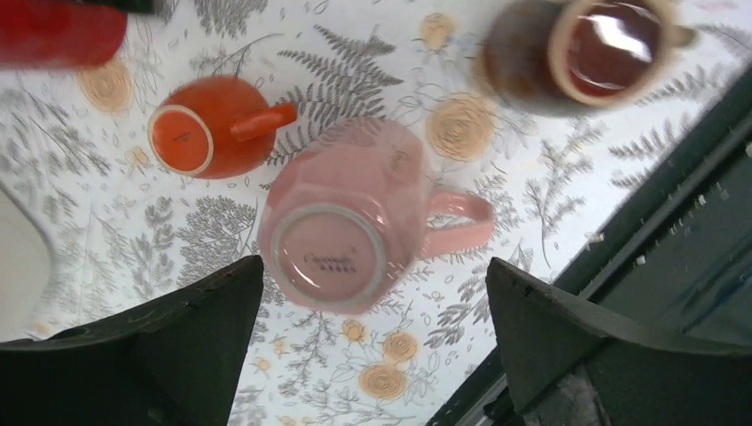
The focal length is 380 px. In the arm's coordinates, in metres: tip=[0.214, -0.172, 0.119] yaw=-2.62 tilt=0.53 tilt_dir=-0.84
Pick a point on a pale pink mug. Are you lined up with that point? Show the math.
Pale pink mug: at (346, 234)
Going straight down, the gripper lands at: (373, 261)
Error right in the picture ~ -0.011 m
Error up in the picture ~ 0.012 m
Picture right, in the arm's axes = (cos(yaw), sin(yaw)) = (cos(-2.62), sin(-2.62)) = (-0.867, -0.498)
Picture up, in the arm's axes = (-sin(yaw), cos(yaw)) = (0.498, -0.867)
Move = error right * picture right + error up * picture up = -0.011 * (-0.867, -0.498) + 0.012 * (0.498, -0.867) = (0.016, -0.005) m
New position = tip + move = (0.214, -0.172) + (0.016, -0.005) = (0.230, -0.177) m
Distance to move = sqrt(0.016**2 + (-0.005)**2) = 0.017 m
Lined up (within 0.02 m)? 0.017 < 0.02, so yes
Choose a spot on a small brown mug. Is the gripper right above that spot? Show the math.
Small brown mug: at (575, 57)
Going straight down, the gripper lands at: (373, 261)
Error right in the picture ~ 0.071 m
Error up in the picture ~ 0.077 m
Picture right, in the arm's axes = (cos(yaw), sin(yaw)) = (cos(-2.62), sin(-2.62)) = (-0.867, -0.498)
Picture up, in the arm's axes = (-sin(yaw), cos(yaw)) = (0.498, -0.867)
Move = error right * picture right + error up * picture up = 0.071 * (-0.867, -0.498) + 0.077 * (0.498, -0.867) = (-0.023, -0.102) m
New position = tip + move = (0.214, -0.172) + (-0.023, -0.102) = (0.191, -0.274) m
Distance to move = sqrt((-0.023)**2 + (-0.102)**2) = 0.105 m
Lined up (within 0.02 m)? 0.105 >= 0.02, so no
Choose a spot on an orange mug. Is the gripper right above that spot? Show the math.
Orange mug: at (215, 123)
Going straight down, the gripper lands at: (373, 261)
Error right in the picture ~ -0.092 m
Error up in the picture ~ 0.046 m
Picture right, in the arm's axes = (cos(yaw), sin(yaw)) = (cos(-2.62), sin(-2.62)) = (-0.867, -0.498)
Picture up, in the arm's axes = (-sin(yaw), cos(yaw)) = (0.498, -0.867)
Move = error right * picture right + error up * picture up = -0.092 * (-0.867, -0.498) + 0.046 * (0.498, -0.867) = (0.103, 0.006) m
New position = tip + move = (0.214, -0.172) + (0.103, 0.006) = (0.317, -0.166) m
Distance to move = sqrt(0.103**2 + 0.006**2) = 0.103 m
Lined up (within 0.02 m)? 0.103 >= 0.02, so no
